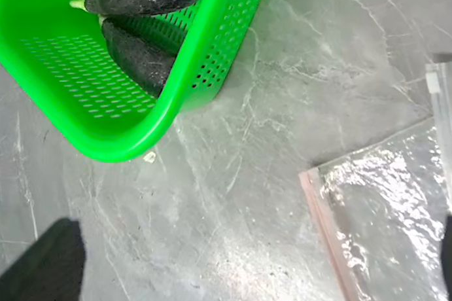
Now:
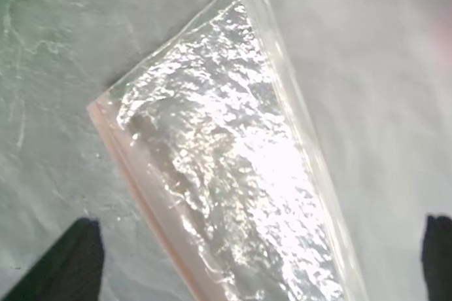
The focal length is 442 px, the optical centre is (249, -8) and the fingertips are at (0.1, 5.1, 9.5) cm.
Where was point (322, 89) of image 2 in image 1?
out of view
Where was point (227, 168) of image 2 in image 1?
[396, 252]
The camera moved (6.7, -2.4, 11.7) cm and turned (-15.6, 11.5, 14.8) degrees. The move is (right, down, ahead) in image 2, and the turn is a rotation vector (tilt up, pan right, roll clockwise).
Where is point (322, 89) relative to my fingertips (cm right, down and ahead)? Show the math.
In image 1: out of view, so can't triangulate
Estimated depth ≈ 17.8 cm
Right of the camera ≈ 2.9 cm
Down from the camera ≈ 3.7 cm
Offset = (right, down, depth) - fingertips = (2.9, 3.7, 17.8) - (0.1, 5.1, 9.5) = (2.8, -1.4, 8.3) cm
Between the fingers? no
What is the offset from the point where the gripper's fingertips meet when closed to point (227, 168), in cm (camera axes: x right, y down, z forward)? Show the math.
In image 1: (396, 252)
Lens distortion: small
With the camera's turn undone = (396, 252) rotated by (15.6, -11.5, -14.8) degrees = (331, 74)
Disparity in x = 331 - 227 = 104 px
Pixels from centre = 331 - 249 = 82 px
Depth = (focal length × move right - pixels from centre × move ahead) / disparity = (442 × 6.7 - 82 × 11.7) / 104 = (2961.4 - 959.4) / 104 = 2002 / 104 = 19.2 cm
Right of the camera ≈ -1.0 cm
Down from the camera ≈ 7.2 cm
Offset = (right, down, depth) - fingertips = (-1.0, 7.2, 19.2) - (0.1, 5.1, 9.5) = (-1.1, 2.1, 9.7) cm
Between the fingers? no
